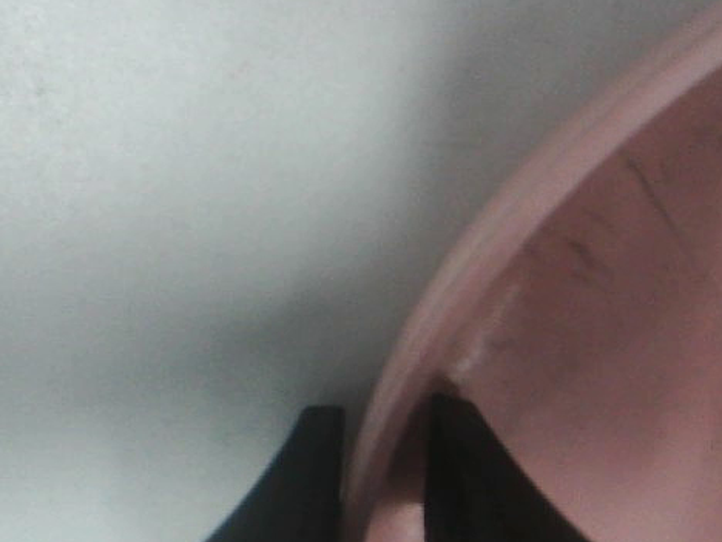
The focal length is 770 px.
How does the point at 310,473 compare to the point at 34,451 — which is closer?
the point at 310,473

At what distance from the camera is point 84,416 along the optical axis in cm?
11.6

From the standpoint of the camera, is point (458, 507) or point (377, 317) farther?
point (377, 317)

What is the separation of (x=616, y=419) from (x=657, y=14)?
0.058 metres

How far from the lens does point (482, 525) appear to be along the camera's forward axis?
0.083m

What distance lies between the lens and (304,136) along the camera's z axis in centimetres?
10.3

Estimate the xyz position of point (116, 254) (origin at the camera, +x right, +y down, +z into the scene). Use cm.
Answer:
(-3.3, -0.2, 10.7)

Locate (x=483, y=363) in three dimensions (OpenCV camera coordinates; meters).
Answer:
(0.017, 0.013, 0.109)

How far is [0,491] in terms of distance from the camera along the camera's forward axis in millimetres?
120

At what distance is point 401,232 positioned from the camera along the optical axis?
11.0cm

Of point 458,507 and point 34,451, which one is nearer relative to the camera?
point 458,507

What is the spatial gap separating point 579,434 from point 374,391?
3.2cm

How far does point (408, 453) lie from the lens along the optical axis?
0.112 meters

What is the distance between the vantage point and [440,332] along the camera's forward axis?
107mm

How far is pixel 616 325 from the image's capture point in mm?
109

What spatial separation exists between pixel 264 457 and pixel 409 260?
4.0 centimetres

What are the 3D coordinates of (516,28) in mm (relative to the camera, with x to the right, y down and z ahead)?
(20, -32, 100)

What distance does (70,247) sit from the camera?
106 mm

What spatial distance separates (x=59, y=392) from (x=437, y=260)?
58mm

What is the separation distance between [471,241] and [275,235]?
0.027 m

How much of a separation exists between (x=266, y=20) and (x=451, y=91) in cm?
2.6
